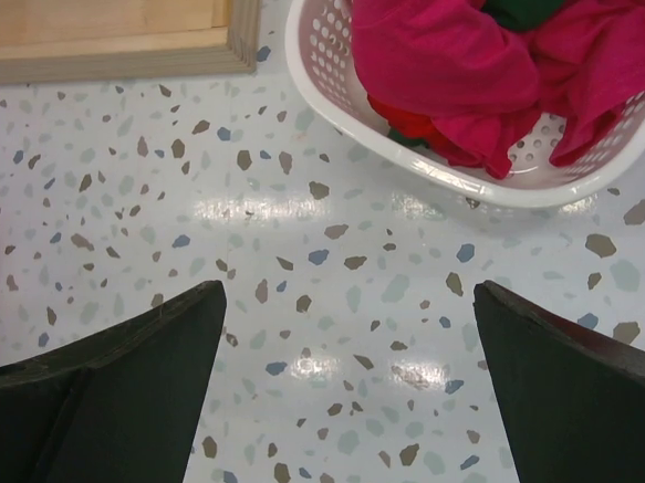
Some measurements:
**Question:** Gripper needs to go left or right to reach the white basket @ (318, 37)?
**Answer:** That's left.

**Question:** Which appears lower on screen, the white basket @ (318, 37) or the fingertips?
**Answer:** In the camera image, the fingertips appear lower than the white basket @ (318, 37).

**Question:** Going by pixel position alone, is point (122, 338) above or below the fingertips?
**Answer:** Point (122, 338) appears below the fingertips in the picture.

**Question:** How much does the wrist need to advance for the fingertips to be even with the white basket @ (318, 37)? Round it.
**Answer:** 9 in.

